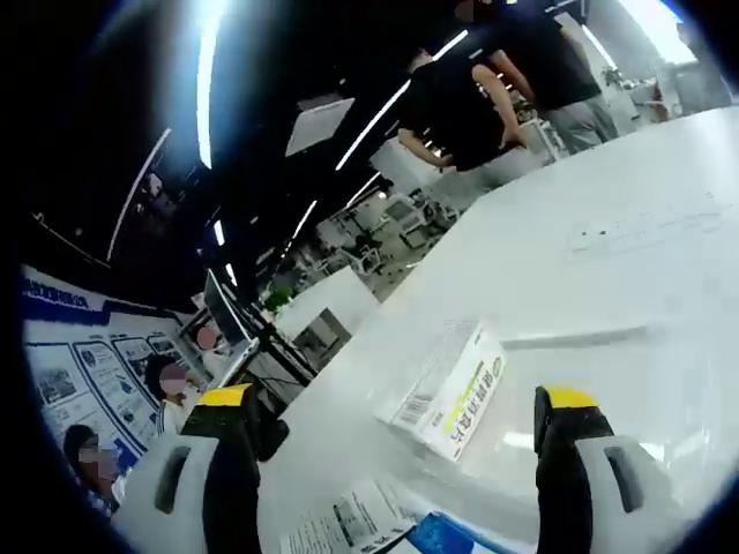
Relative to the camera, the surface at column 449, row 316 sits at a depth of 35 cm.
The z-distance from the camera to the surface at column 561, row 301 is 21 cm.
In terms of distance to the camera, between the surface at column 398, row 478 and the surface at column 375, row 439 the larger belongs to the surface at column 375, row 439.
